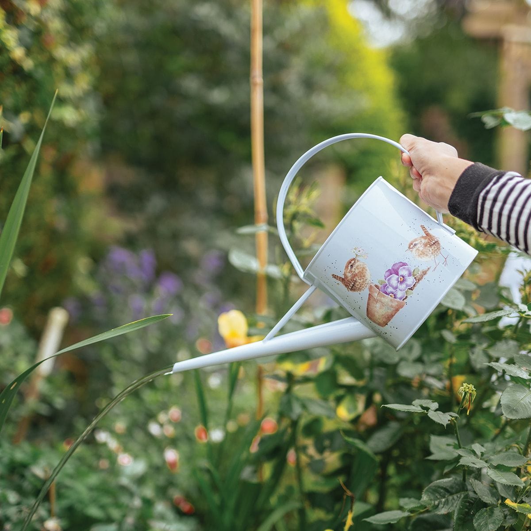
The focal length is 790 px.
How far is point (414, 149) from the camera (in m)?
1.012
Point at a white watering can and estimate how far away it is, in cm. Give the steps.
Pixel: (364, 271)
Opposite edges: (173, 371), (441, 217)
Size in pixels = sqrt((441 - 173)^2 + (371 - 217)^2) = 309 px
Physical size: about 38.7 cm
Depth = focal length * physical size / size in pixels = 790 * 38.7 / 309 = 98.9 cm
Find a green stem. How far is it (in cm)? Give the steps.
Pixel: (459, 446)
Opposite edges: (454, 418), (465, 481)
Size in pixels = sqrt((465 - 454)^2 + (481 - 418)^2) = 64 px
Physical size: about 7.9 cm
Depth = focal length * physical size / size in pixels = 790 * 7.9 / 64 = 97.5 cm
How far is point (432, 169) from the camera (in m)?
0.975
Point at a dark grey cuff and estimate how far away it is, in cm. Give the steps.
Pixel: (470, 192)
Opposite edges: (459, 217), (483, 164)
Size in pixels = sqrt((483 - 459)^2 + (217 - 164)^2) = 58 px
Physical size: about 6.9 cm
Depth = focal length * physical size / size in pixels = 790 * 6.9 / 58 = 94.0 cm
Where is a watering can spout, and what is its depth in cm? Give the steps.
Pixel: (283, 344)
Opposite edges: (173, 368), (366, 326)
Size in pixels = sqrt((366 - 173)^2 + (368 - 326)^2) = 198 px
Physical size: about 25.5 cm
Depth = focal length * physical size / size in pixels = 790 * 25.5 / 198 = 101.7 cm
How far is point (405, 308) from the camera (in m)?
0.994
